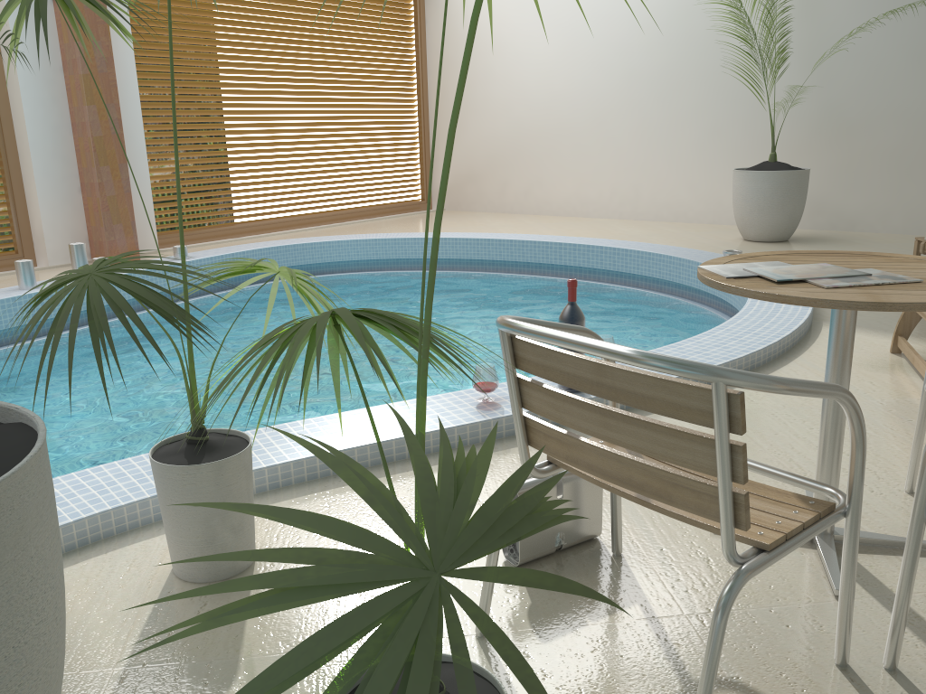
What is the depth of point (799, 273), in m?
1.916
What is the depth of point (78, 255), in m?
5.859
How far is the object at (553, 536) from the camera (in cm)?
209.4
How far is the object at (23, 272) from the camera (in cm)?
555.5
